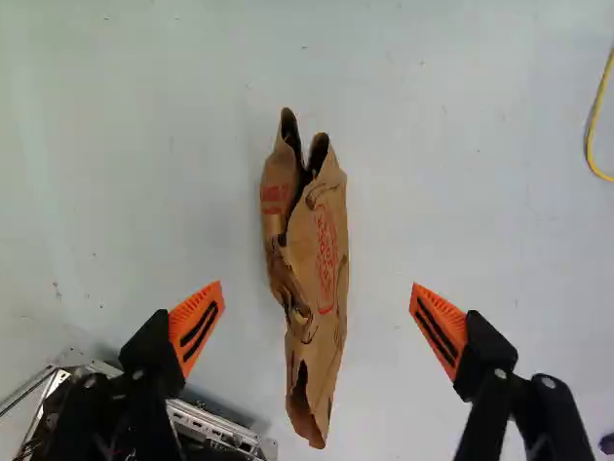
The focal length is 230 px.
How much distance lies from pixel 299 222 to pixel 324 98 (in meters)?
0.369

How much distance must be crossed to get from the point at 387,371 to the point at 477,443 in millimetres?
667

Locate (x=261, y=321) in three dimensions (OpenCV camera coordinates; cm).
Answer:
(-11.4, 22.7, 58.0)

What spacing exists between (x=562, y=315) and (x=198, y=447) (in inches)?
41.31

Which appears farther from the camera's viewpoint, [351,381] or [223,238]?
[351,381]

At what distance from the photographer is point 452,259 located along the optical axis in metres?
0.581

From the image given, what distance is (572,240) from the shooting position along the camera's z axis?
23.22 inches

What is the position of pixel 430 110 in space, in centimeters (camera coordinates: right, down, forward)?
(27.5, -26.8, 51.4)

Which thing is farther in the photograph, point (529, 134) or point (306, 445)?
point (306, 445)

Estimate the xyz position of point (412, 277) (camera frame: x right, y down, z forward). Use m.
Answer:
(0.272, 0.120, 0.584)

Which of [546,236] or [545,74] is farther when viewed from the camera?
[546,236]

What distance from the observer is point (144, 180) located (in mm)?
509

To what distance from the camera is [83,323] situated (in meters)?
0.558

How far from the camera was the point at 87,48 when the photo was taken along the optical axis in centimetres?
45.9

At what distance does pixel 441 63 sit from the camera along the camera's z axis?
1.633ft

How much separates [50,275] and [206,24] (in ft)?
2.098

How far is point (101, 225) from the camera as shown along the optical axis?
0.521 m

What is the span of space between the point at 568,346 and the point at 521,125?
0.695m

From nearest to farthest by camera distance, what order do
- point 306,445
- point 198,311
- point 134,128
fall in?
point 198,311, point 134,128, point 306,445

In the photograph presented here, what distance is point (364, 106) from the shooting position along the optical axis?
50.5 centimetres

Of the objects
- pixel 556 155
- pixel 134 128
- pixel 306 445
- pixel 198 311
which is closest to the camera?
pixel 198 311

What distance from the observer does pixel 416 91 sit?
0.505 meters

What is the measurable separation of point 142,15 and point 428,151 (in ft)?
2.106
